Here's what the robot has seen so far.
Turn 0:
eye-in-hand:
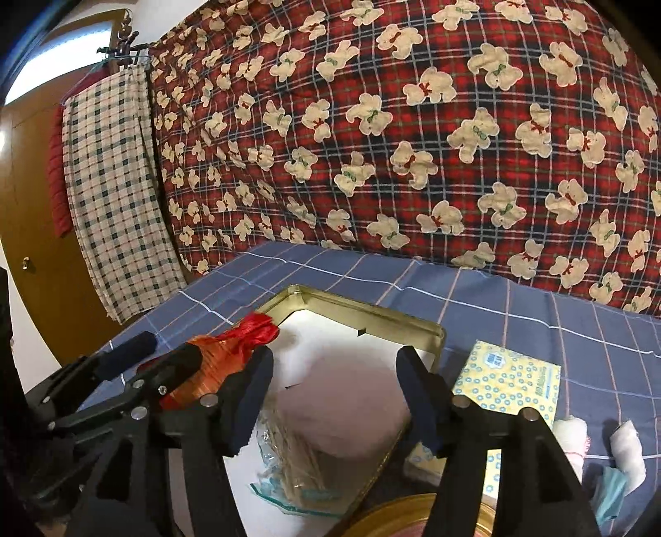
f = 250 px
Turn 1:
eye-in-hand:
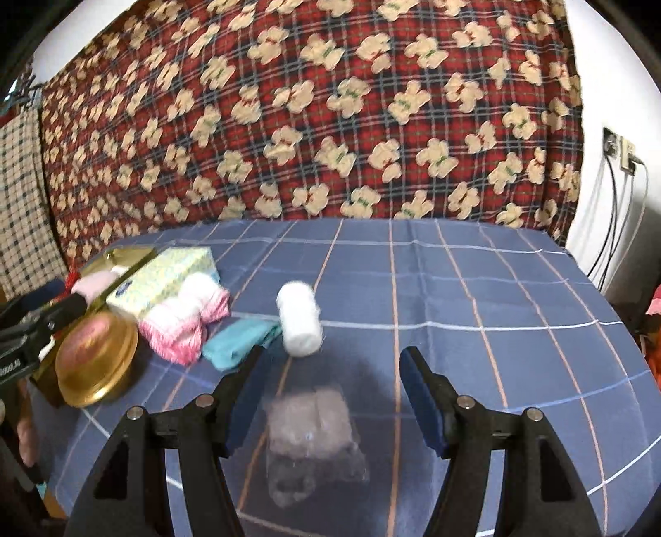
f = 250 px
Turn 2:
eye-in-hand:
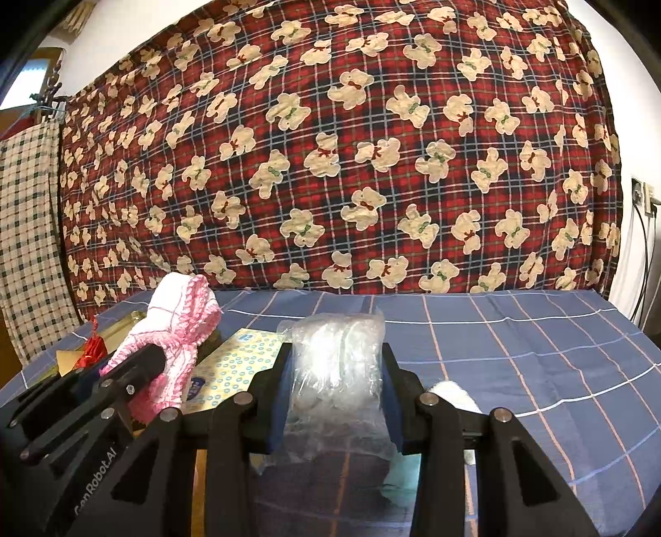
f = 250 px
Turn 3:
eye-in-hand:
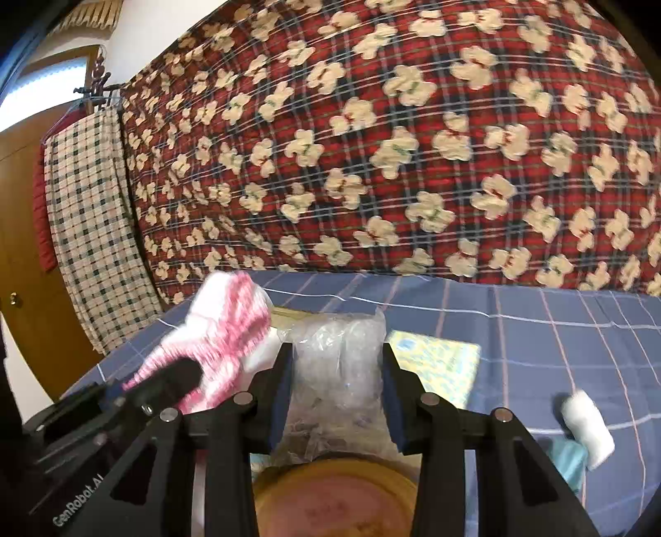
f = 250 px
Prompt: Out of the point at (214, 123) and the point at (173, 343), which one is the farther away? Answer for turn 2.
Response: point at (214, 123)

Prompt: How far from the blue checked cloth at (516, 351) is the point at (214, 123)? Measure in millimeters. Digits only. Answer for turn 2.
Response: 594

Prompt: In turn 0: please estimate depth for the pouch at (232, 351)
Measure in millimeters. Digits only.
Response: 176

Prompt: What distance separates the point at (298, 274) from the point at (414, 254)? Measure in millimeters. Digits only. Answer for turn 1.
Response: 162

